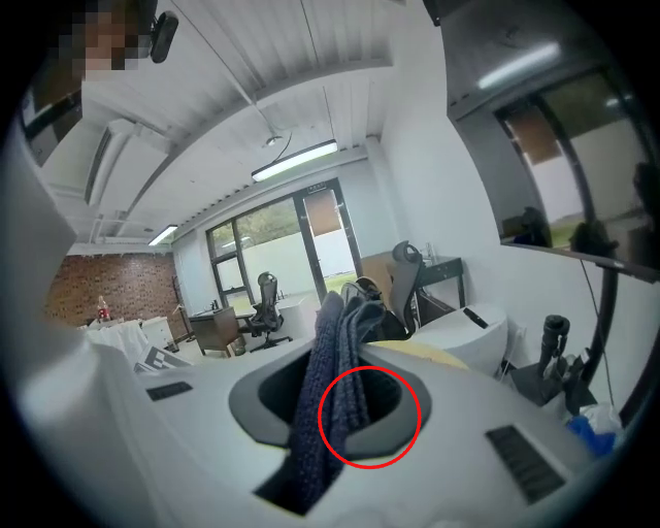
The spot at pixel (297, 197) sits 2.91 m from the camera.
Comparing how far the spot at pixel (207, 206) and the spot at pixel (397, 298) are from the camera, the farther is the spot at pixel (207, 206).
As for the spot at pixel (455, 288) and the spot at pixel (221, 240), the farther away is the spot at pixel (221, 240).
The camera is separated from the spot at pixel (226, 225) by 3.19 m.
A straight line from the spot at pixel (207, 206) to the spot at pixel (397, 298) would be 3.90 m long.
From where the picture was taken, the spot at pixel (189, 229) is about 2.93 m away.
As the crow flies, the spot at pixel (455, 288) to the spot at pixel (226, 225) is 4.27 m.
